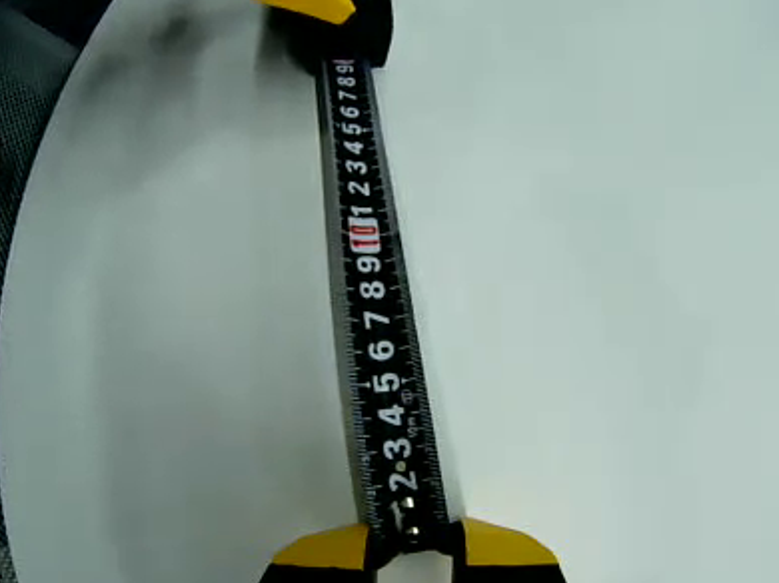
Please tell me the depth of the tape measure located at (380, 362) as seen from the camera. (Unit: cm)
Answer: 12.2 centimetres.
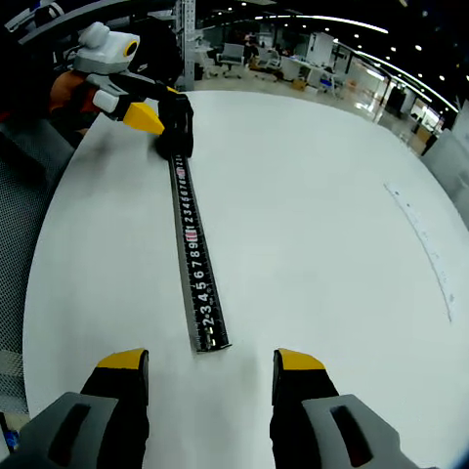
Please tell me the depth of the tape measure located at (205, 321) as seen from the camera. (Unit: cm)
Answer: 14.7 centimetres.
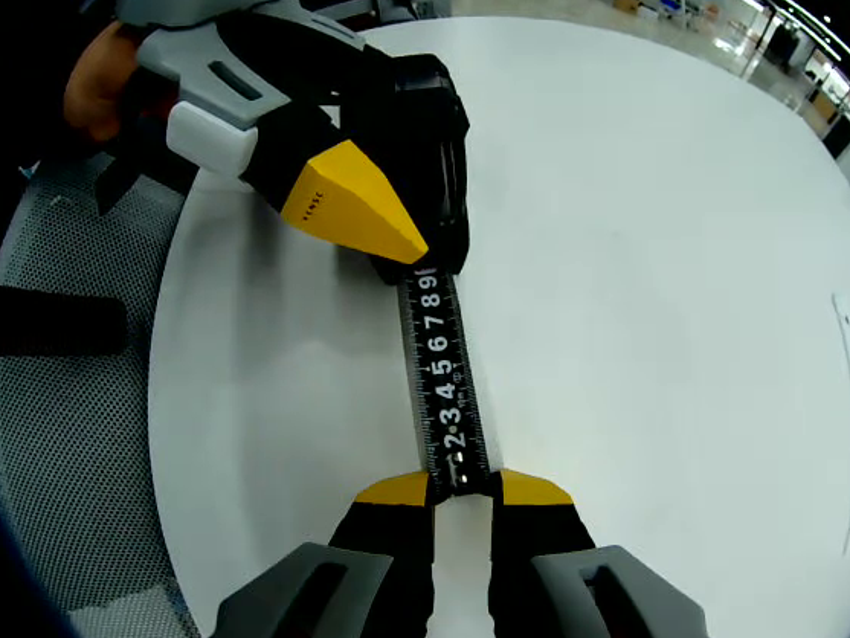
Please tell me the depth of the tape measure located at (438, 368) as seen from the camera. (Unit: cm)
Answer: 12.5 centimetres.
